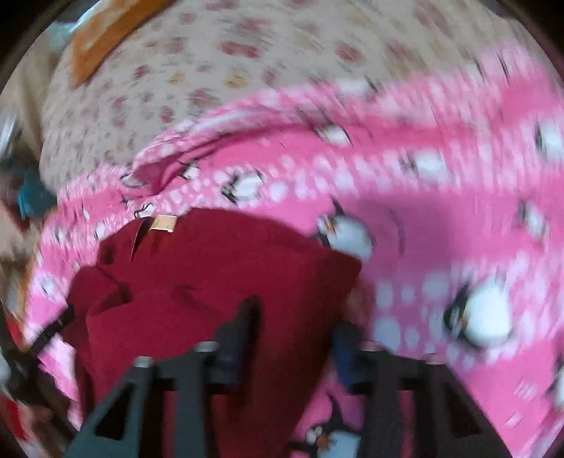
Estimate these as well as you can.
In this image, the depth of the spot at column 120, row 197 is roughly 13 inches.
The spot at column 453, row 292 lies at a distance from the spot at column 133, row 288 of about 10 inches.
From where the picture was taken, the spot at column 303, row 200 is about 7 inches away.
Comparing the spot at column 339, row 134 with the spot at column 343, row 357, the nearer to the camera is the spot at column 343, row 357.
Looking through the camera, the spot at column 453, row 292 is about 4 inches away.
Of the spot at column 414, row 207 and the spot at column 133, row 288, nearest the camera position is the spot at column 414, row 207.
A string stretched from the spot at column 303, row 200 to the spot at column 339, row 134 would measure 3 inches.
